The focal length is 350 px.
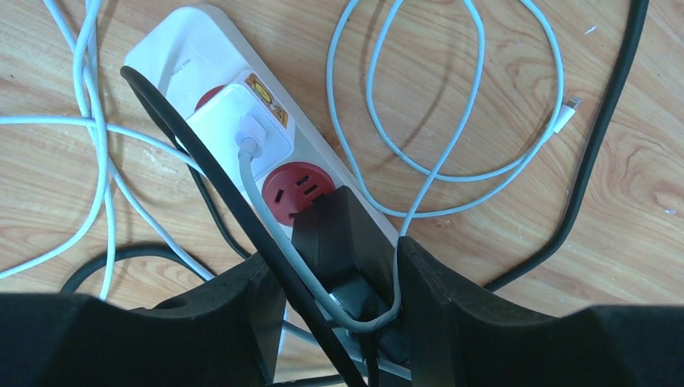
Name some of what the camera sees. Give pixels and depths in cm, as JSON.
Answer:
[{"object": "uncovered red outlet", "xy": [296, 189], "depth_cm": 16.3}, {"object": "socket", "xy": [173, 60], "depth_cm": 13.9}, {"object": "white charger", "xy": [242, 121], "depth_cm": 12.4}, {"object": "black block", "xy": [339, 243], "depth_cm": 13.3}]

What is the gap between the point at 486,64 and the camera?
191 millimetres

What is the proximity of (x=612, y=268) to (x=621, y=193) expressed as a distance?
7.1 cm

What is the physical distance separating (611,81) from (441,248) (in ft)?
0.47

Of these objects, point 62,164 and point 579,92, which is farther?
point 579,92

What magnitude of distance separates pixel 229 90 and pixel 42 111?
119mm

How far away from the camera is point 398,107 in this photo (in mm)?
194

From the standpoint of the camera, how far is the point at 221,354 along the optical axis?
6.3 centimetres

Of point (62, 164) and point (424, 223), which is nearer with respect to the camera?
point (62, 164)

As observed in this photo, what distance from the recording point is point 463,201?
0.23m

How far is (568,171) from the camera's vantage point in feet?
0.76

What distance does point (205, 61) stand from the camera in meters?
0.14

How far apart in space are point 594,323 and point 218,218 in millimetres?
197

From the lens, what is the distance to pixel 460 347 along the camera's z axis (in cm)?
6.5

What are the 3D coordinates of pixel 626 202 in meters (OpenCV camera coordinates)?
(0.202, 0.004, 0.250)

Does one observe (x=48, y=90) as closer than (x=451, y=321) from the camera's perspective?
No

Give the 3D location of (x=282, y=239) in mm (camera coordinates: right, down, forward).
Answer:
(-20, 13, 106)

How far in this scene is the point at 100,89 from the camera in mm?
168
